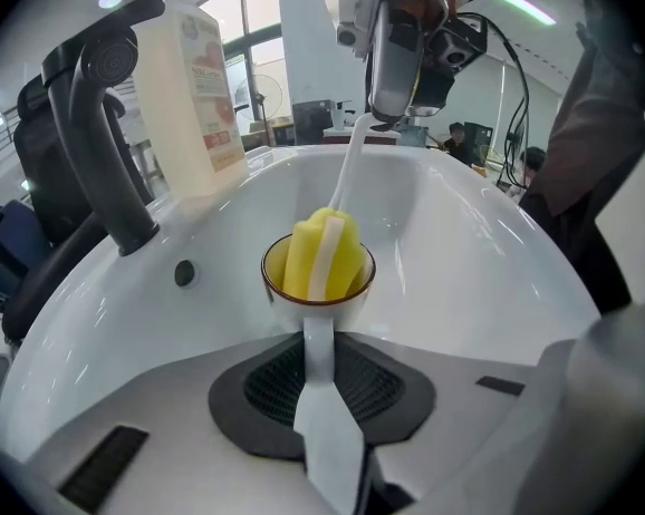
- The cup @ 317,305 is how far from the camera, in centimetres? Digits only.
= 10.4
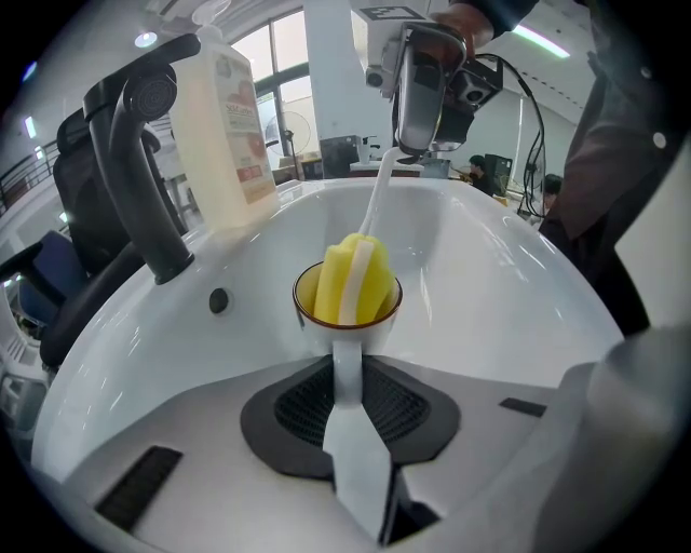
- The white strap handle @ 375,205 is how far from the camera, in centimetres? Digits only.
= 11.3
